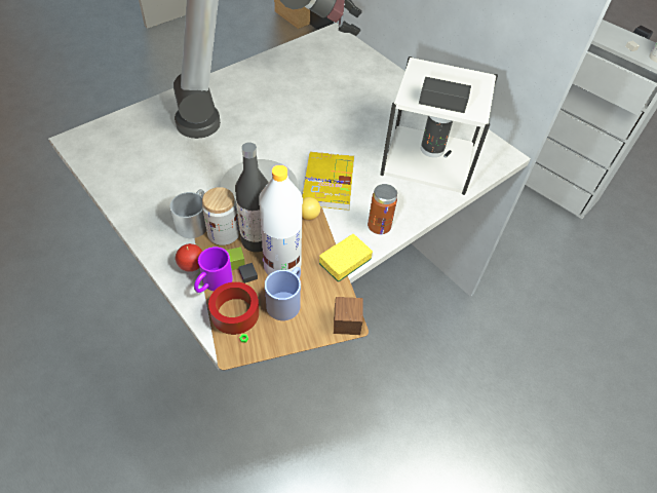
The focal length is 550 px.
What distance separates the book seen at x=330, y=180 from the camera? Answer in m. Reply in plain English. Depth: 1.47 metres.
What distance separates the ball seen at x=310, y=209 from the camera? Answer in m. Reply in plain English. Depth: 1.37 metres.
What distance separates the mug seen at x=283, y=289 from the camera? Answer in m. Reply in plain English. Depth: 1.26 metres.
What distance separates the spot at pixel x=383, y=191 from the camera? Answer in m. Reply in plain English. Depth: 1.31 metres.
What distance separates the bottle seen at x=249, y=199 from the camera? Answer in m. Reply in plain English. Depth: 1.19 metres.
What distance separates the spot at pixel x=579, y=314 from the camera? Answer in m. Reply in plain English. Depth: 2.13 metres.
